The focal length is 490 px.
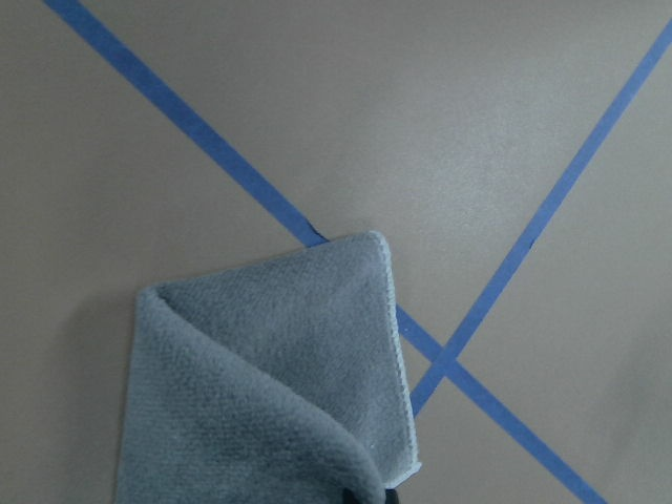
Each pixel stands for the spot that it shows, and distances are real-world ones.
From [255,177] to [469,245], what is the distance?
11.9 centimetres

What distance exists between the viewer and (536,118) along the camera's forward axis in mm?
276

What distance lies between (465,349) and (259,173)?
5.52 inches

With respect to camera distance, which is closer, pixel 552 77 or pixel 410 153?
pixel 410 153

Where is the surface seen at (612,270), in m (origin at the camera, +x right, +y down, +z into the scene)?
(0.168, 0.010, 0.295)

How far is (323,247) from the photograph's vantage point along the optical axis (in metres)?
0.230

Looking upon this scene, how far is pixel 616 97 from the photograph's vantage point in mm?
298

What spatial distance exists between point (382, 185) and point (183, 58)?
108 millimetres

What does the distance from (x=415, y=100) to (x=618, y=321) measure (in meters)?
0.184

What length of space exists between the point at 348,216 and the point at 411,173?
0.136ft

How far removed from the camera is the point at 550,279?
0.915 ft

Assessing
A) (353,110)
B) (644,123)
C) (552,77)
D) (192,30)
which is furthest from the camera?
(644,123)

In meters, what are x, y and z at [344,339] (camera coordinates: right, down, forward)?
(0.004, 0.041, 0.231)

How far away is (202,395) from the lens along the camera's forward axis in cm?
19.3

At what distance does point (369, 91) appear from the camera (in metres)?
0.241

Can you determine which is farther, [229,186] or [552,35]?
[552,35]

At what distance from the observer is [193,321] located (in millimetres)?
209

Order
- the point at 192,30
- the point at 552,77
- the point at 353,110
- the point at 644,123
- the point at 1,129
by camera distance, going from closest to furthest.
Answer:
1. the point at 1,129
2. the point at 192,30
3. the point at 353,110
4. the point at 552,77
5. the point at 644,123

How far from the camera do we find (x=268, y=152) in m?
0.223

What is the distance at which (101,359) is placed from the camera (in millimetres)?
198

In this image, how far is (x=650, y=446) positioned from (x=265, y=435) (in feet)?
0.848

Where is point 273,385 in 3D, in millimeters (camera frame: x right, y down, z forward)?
(-25, 54, 199)
